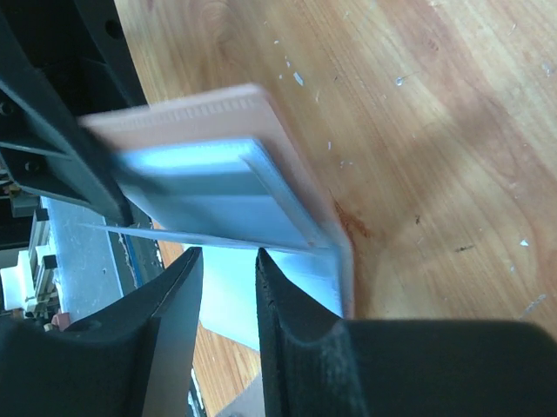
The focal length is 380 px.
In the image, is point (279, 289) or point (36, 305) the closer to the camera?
point (279, 289)

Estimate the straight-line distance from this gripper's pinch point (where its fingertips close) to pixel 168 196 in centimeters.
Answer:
3.6

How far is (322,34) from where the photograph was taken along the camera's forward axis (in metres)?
0.169

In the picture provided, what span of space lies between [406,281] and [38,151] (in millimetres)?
162

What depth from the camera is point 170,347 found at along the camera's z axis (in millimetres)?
82

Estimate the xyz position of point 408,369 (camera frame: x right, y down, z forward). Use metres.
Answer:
(0.011, 0.013, 0.032)

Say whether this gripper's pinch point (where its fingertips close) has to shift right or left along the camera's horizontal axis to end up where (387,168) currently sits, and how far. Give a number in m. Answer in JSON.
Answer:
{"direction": "right", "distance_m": 0.063}

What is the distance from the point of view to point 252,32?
0.204 m

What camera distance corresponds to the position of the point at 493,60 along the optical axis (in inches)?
4.75

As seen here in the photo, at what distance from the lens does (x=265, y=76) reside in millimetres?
199

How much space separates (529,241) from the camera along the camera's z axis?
118 mm

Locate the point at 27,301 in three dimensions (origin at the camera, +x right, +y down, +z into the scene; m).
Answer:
(-0.642, 0.238, 0.894)

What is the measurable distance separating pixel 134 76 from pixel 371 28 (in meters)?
0.103

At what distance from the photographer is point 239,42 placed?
0.214 metres

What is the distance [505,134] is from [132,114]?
12.0cm

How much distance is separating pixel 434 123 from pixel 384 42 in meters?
0.039

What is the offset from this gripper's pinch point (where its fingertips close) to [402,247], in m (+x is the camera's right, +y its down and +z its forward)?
(0.068, -0.004, 0.002)

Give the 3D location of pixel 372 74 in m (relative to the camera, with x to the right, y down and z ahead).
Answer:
(0.037, -0.053, 0.152)

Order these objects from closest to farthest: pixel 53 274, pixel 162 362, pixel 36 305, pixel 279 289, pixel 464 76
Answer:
1. pixel 162 362
2. pixel 279 289
3. pixel 464 76
4. pixel 53 274
5. pixel 36 305

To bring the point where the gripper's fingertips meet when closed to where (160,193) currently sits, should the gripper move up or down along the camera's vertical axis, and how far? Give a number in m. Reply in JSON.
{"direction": "up", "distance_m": 0.025}

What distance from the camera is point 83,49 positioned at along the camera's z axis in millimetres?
164

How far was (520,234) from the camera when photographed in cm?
12.0

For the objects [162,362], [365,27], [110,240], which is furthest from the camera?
[110,240]

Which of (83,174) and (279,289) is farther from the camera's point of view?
(83,174)

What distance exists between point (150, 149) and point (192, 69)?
144 millimetres

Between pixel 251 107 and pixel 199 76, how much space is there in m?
0.164
